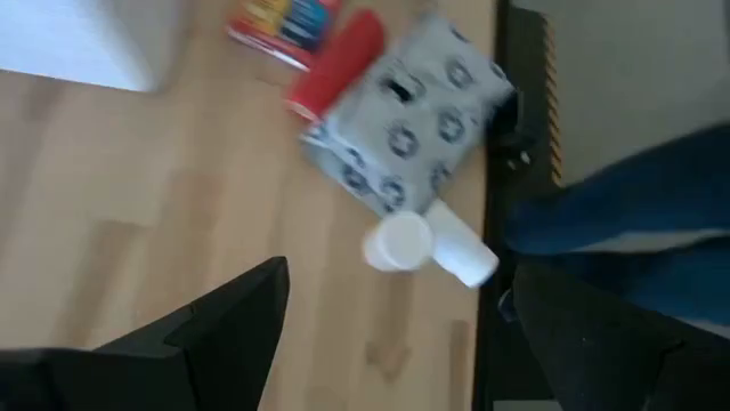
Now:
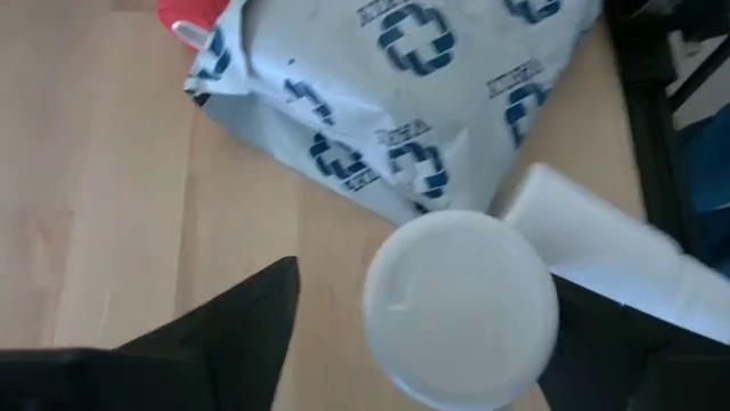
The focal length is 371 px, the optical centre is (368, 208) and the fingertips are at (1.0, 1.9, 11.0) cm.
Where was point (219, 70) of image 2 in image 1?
[321, 137]
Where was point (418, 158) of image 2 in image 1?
[394, 188]
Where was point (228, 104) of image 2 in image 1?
[313, 146]
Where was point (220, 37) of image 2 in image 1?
[325, 123]
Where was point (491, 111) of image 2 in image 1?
[424, 175]
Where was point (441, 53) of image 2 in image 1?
[411, 149]
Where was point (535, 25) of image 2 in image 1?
[450, 144]
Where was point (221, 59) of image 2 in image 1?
[324, 133]
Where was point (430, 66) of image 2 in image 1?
[406, 154]
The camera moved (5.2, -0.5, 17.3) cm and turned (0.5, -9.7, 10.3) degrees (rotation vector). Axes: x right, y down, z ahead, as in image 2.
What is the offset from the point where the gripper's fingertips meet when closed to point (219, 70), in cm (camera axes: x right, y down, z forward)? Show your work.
Same point in image 1: (321, 137)
Lens distortion: small
Without the rotation = (321, 137) rotated by (-0.5, 9.7, -10.3) degrees = (372, 145)
Disparity in x = 372 − 219 = 153 px
Pixels from centre = 372 − 368 = 4 px
Depth = (focal length × move right − pixels from centre × move ahead) ÷ disparity = (371 × 5.2 − 4 × 17.3) ÷ 153 = (1929.2 − 69.2) ÷ 153 = 1860 ÷ 153 = 12.2 cm
Right of the camera = (x − centre x) × depth ÷ focal length = (219 − 368) × 12.2 ÷ 371 = -4.9 cm
Down from the camera = (y − centre y) × depth ÷ focal length = (70 − 208) × 12.2 ÷ 371 = -4.5 cm
From the fingertips = (right, down, depth) − fingertips = (-4.9, -4.5, 12.2) − (1.0, 1.9, 11.0) = (-5.9, -6.4, 1.2) cm
If I closed now, would that point be between the fingertips? no
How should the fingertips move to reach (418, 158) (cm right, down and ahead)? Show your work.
Same point in image 1: (394, 188)
Lens distortion: small
Without the rotation = (394, 188) rotated by (-0.5, 9.7, -10.3) degrees = (454, 181)
Disparity in x = 454 − 418 = 36 px
Pixels from centre = 454 − 368 = 86 px
Depth = (focal length × move right − pixels from centre × move ahead) ÷ disparity = (371 × 5.2 − 86 × 17.3) ÷ 36 = (1929.2 − 1487.8) ÷ 36 = 441.4 ÷ 36 = 12.3 cm
Right of the camera = (x − centre x) × depth ÷ focal length = (418 − 368) × 12.3 ÷ 371 = 1.7 cm
Down from the camera = (y − centre y) × depth ÷ focal length = (158 − 208) × 12.3 ÷ 371 = -1.7 cm
From the fingertips = (right, down, depth) − fingertips = (1.7, -1.7, 12.3) − (1.0, 1.9, 11.0) = (0.7, -3.6, 1.3) cm
If I closed now, would that point be between the fingertips? no
